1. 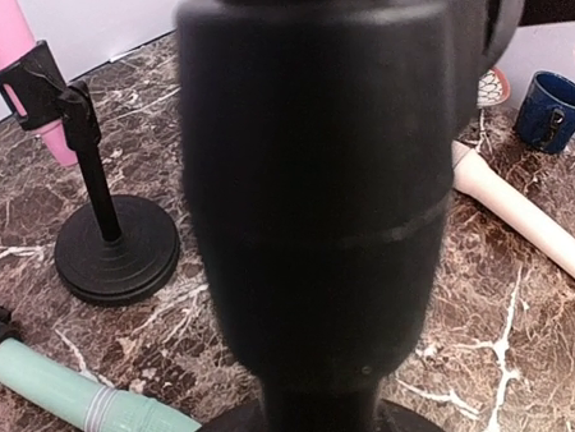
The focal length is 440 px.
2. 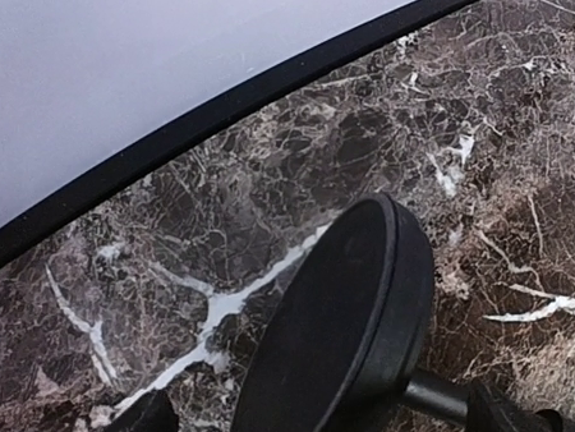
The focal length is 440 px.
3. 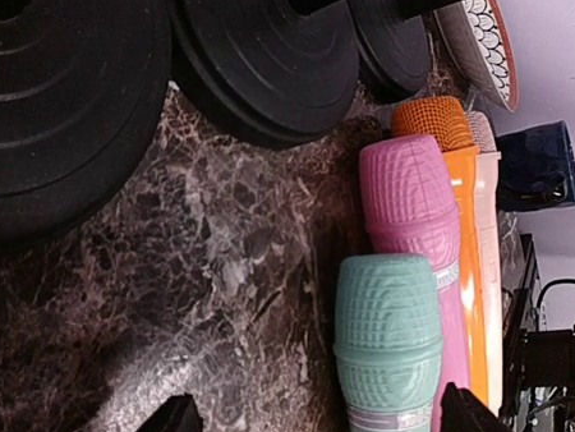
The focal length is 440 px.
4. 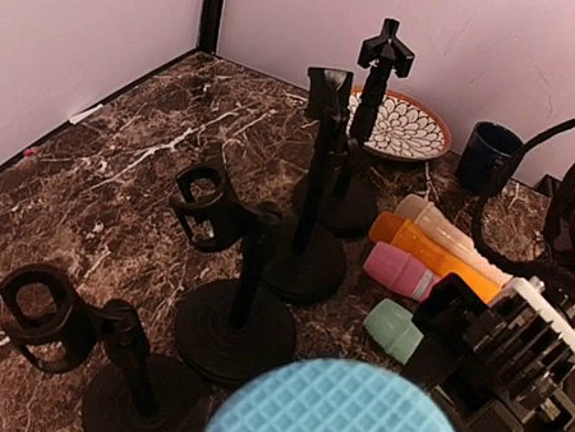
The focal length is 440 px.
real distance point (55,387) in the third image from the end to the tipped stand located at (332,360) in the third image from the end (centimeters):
16.3
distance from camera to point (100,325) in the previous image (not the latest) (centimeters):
10.8
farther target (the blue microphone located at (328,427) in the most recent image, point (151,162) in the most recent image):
point (151,162) in the most recent image
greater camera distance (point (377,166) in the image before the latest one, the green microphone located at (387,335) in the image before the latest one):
point (377,166) in the image before the latest one
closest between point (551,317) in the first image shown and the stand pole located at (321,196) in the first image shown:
stand pole located at (321,196) in the first image shown
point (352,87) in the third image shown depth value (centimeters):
18.5
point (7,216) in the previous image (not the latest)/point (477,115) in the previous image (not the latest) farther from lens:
point (477,115) in the previous image (not the latest)
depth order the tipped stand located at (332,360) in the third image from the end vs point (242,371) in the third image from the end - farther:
point (242,371) in the third image from the end
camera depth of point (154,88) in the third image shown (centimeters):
11.0
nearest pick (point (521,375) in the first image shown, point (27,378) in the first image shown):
point (27,378) in the first image shown
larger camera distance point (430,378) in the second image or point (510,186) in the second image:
point (510,186) in the second image
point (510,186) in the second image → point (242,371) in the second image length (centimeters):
17.7
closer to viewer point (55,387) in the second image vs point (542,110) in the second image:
point (55,387) in the second image
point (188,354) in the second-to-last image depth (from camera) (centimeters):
12.8
